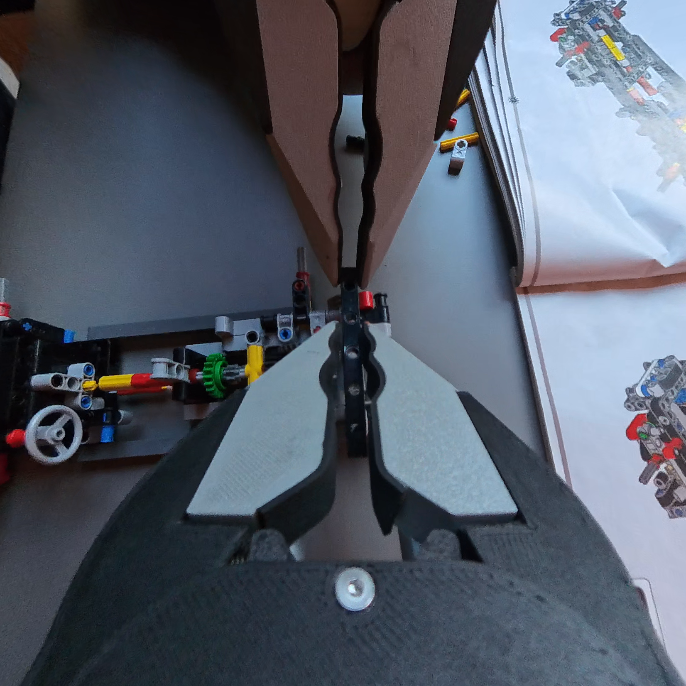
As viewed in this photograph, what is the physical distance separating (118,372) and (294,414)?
0.154 m

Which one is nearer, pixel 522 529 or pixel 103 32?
pixel 522 529

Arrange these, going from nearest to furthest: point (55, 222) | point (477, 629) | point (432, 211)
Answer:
1. point (477, 629)
2. point (432, 211)
3. point (55, 222)

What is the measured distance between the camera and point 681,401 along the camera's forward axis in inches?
6.13

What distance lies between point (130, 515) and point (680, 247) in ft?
0.792

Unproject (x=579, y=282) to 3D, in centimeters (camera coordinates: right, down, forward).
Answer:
(12.7, -3.2, 17.7)

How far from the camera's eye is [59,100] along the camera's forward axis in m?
0.249

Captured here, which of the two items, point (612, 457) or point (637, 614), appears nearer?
point (637, 614)

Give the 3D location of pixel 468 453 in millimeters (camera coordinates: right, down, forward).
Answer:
(29, 26, 75)

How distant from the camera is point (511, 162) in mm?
182

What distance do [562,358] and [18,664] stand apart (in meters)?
0.308

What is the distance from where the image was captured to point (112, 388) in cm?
16.2

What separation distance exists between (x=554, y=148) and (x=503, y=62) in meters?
0.067

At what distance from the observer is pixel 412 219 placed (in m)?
0.200

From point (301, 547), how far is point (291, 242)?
0.540ft

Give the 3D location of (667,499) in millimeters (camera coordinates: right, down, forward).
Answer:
(150, 72, 146)

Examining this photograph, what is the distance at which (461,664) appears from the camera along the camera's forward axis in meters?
0.040

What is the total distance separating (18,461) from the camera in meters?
0.186

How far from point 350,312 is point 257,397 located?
6.9cm

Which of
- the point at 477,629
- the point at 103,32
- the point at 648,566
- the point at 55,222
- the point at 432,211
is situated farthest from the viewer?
the point at 103,32

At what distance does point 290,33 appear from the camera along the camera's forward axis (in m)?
0.111

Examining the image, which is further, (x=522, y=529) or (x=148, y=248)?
(x=148, y=248)

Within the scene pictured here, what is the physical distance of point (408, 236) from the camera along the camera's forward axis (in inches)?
7.79
